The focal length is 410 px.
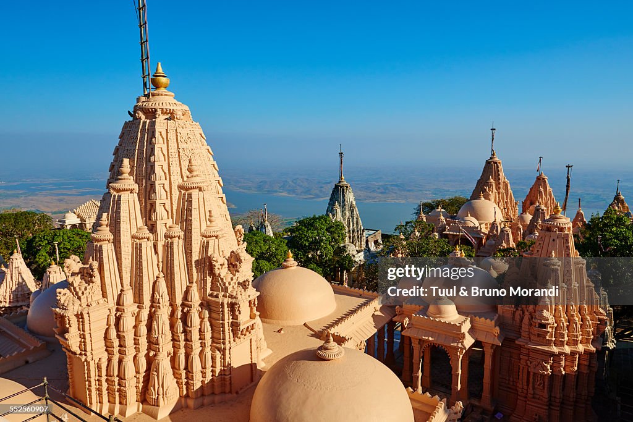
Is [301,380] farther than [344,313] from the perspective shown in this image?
No

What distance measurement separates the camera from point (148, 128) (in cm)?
1600

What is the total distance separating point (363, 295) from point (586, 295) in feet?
40.5

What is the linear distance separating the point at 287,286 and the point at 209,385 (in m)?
7.69

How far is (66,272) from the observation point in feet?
48.5

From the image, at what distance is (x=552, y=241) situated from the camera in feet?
65.5

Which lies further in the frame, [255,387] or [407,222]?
[407,222]

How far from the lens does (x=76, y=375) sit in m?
14.9

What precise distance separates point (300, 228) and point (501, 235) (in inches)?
776

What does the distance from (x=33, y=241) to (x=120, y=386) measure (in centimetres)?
3065

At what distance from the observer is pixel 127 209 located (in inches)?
581

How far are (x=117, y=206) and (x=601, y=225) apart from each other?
29355 millimetres

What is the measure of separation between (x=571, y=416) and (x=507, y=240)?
69.1 feet

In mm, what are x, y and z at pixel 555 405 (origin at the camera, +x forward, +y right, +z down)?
(19984, 11762, 9556)

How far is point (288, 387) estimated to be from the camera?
12828 mm

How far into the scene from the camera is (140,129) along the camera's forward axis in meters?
16.1

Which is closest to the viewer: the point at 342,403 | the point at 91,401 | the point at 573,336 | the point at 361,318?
the point at 342,403

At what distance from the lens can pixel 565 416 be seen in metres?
20.2

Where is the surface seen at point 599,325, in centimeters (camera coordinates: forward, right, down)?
(1984, 1385, 562)

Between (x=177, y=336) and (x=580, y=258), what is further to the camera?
(x=580, y=258)

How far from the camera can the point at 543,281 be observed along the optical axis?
20156 millimetres

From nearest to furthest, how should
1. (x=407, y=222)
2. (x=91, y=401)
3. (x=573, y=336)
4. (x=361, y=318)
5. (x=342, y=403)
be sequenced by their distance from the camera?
(x=342, y=403)
(x=91, y=401)
(x=573, y=336)
(x=361, y=318)
(x=407, y=222)

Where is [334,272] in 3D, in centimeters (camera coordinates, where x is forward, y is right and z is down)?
(3916, 170, 596)
